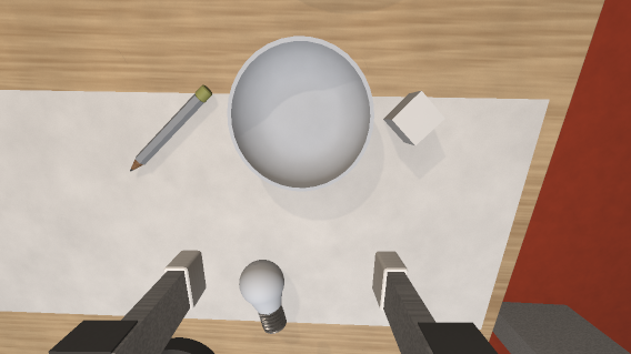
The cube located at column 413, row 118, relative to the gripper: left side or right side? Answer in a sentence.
The answer is right.
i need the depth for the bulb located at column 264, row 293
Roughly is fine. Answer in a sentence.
I'd say 10 inches.
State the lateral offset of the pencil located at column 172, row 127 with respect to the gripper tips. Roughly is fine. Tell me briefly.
4 inches to the left.
